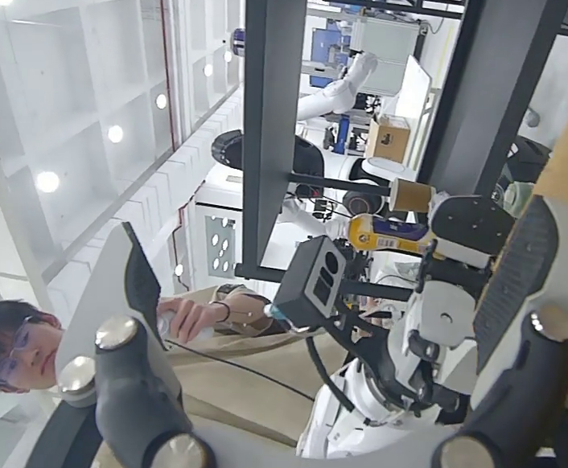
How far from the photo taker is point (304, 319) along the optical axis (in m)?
0.284

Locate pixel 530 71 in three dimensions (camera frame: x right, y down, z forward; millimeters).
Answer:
(291, -186, 418)

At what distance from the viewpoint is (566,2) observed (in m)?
0.364

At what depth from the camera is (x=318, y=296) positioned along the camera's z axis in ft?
0.914

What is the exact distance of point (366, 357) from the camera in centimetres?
31.3

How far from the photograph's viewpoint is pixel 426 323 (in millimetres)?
248

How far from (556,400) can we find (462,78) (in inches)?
29.52

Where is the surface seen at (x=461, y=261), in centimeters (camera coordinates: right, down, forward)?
(12.1, 2.5, 26.6)

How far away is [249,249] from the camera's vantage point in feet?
2.063

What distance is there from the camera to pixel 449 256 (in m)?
0.268

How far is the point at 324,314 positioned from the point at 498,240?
0.130 metres

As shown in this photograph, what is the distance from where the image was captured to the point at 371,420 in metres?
0.323

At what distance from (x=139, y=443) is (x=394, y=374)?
0.253 m

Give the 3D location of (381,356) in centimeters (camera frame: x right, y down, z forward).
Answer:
(7.3, 9.9, 30.8)

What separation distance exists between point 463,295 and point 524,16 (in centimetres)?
40.3

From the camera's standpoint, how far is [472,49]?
647 mm
